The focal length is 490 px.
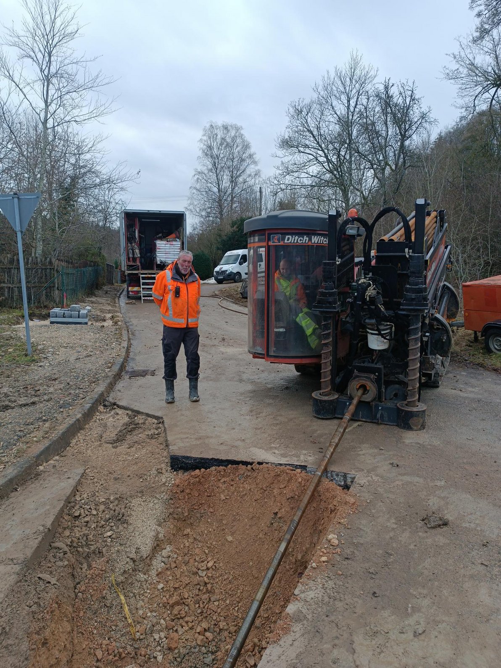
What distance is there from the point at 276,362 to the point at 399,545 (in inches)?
128

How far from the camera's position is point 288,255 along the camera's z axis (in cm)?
586

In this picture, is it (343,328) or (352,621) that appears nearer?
(352,621)

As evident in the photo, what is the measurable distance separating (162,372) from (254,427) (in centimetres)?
312

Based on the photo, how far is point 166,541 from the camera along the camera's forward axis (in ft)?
13.2

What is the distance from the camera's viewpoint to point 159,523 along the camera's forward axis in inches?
163

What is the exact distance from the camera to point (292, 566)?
11.5ft

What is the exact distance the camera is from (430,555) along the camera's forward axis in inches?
120

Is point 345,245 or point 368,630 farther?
point 345,245

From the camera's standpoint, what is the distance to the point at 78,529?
12.7 ft

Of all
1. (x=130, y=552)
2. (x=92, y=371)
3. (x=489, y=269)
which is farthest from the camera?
(x=489, y=269)

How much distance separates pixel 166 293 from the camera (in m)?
6.28

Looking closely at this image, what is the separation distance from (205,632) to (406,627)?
1430mm

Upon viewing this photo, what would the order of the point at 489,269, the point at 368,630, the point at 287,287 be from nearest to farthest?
the point at 368,630 → the point at 287,287 → the point at 489,269

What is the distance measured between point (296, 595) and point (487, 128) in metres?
19.9

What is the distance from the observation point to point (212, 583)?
365cm

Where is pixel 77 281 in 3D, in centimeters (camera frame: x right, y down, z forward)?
(-701, -214, 1983)

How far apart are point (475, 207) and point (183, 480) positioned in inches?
650

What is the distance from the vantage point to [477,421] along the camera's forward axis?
18.1 ft

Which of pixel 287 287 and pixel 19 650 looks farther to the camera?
pixel 287 287

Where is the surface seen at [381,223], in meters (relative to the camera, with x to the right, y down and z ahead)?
(5.81, -4.90, 21.58)

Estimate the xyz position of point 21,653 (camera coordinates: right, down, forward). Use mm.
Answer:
(-1255, 1751, 2678)

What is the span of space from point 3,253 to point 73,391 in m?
12.0
